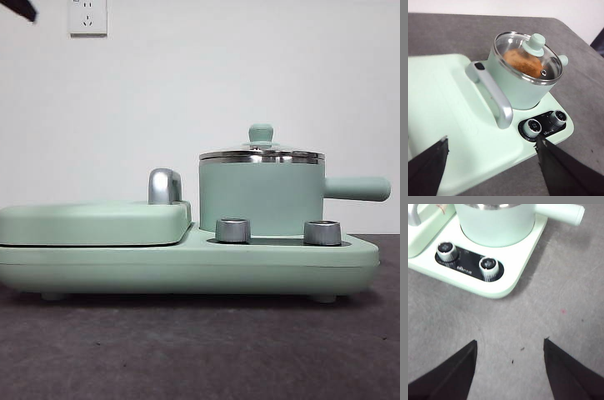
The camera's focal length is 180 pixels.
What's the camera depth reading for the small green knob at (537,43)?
Approx. 35.6cm

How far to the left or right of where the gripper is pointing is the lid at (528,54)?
Right: 7.1cm

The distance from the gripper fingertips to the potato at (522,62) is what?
Approx. 27.9cm

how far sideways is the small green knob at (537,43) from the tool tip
Right: 8.4cm

